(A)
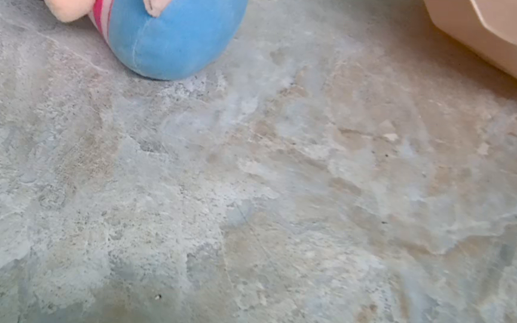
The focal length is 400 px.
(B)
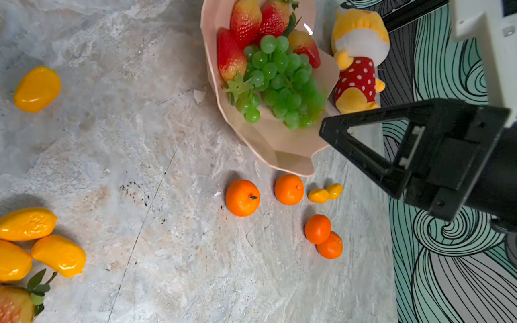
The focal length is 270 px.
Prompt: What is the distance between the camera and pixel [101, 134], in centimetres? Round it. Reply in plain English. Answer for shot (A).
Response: Pixel [101, 134] sits 20 centimetres from the camera.

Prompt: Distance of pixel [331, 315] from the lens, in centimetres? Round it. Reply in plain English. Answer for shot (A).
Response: Pixel [331, 315] appears at a camera distance of 19 centimetres.

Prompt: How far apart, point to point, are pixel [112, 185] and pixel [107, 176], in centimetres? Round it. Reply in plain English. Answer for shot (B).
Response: The vector from pixel [112, 185] to pixel [107, 176] has a length of 1 centimetre.

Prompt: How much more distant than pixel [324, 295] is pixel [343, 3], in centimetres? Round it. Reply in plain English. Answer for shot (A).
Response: Relative to pixel [324, 295], pixel [343, 3] is further back by 14 centimetres.

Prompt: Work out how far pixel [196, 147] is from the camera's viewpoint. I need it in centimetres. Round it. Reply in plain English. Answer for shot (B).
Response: The camera depth at pixel [196, 147] is 31 centimetres.

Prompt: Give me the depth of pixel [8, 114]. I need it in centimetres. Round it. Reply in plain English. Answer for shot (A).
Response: From the lens, pixel [8, 114] is about 19 centimetres away.

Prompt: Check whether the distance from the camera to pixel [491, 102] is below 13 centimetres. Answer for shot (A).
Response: No.

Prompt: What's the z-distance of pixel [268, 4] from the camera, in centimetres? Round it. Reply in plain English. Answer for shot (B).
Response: The distance from the camera to pixel [268, 4] is 38 centimetres.

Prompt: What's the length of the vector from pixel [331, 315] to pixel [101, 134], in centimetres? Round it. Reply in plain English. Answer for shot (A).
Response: The real-world distance between pixel [331, 315] and pixel [101, 134] is approximately 13 centimetres.

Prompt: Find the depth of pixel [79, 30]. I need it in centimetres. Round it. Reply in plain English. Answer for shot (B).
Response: Along the camera's viewing axis, pixel [79, 30] is 23 centimetres out.

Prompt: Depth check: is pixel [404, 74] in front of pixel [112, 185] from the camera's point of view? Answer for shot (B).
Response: No.

